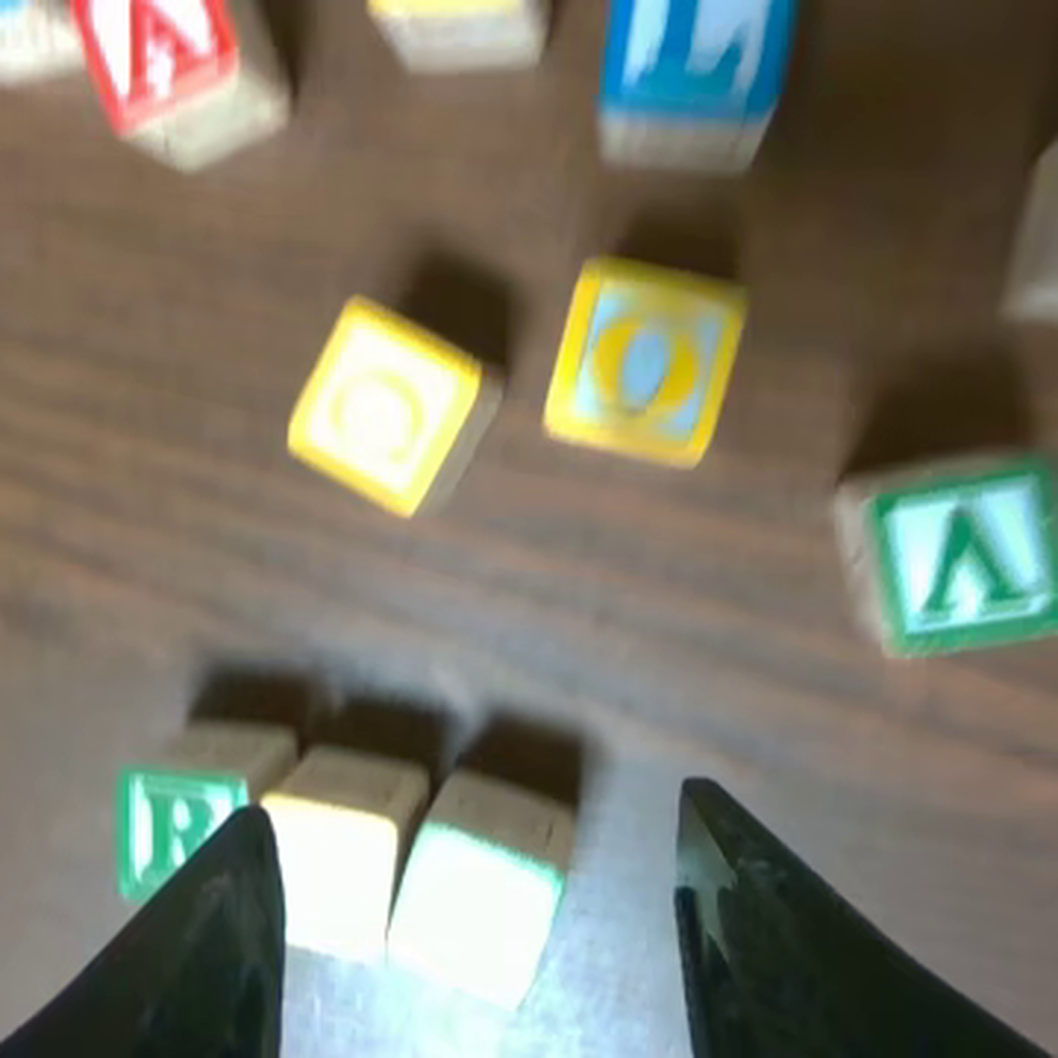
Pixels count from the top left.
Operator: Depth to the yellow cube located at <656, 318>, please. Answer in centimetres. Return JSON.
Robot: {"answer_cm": 17}
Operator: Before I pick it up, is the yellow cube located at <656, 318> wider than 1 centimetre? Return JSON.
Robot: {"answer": true}
